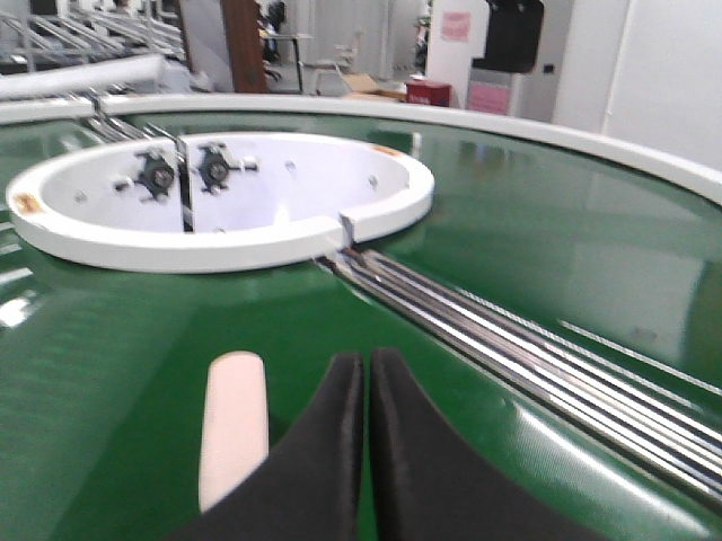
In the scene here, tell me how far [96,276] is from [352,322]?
29.6 centimetres

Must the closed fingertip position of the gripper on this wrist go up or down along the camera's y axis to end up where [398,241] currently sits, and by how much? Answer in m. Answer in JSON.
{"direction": "up", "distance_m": 0.044}

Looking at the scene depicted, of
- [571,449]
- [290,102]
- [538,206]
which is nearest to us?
[571,449]

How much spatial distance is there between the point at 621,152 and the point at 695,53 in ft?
7.775

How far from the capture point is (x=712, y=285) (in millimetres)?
663

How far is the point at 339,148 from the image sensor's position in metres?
1.138

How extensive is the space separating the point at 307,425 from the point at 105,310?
53.5cm

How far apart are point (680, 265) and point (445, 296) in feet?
1.086

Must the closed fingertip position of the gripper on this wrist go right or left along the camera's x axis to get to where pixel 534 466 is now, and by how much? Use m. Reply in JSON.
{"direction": "right", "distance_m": 0.120}

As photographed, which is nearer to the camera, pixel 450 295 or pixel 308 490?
pixel 308 490

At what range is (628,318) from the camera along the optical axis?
59.0cm

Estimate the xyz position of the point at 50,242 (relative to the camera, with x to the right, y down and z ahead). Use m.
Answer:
(-0.361, -0.011, 0.657)

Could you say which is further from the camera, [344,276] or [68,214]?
[68,214]

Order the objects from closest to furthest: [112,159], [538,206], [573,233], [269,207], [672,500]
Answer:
1. [672,500]
2. [573,233]
3. [538,206]
4. [112,159]
5. [269,207]

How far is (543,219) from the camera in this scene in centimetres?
86.8

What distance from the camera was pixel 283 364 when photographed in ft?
1.607

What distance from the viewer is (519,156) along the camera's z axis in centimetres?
126.5

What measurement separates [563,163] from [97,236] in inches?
36.92

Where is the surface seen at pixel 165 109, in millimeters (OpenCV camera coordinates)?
(-548, -402, 1581)

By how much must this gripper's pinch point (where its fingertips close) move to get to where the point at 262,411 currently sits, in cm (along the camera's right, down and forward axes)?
(-6.1, 7.0, 22.8)

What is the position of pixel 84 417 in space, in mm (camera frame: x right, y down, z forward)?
(-206, 124, 422)

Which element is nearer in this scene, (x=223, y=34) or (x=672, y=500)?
(x=672, y=500)

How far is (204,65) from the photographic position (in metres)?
2.265

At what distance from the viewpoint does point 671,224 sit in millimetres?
861

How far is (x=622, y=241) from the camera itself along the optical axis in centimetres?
79.2

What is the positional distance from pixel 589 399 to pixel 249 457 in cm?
29.2

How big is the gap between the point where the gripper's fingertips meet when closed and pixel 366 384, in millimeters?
4
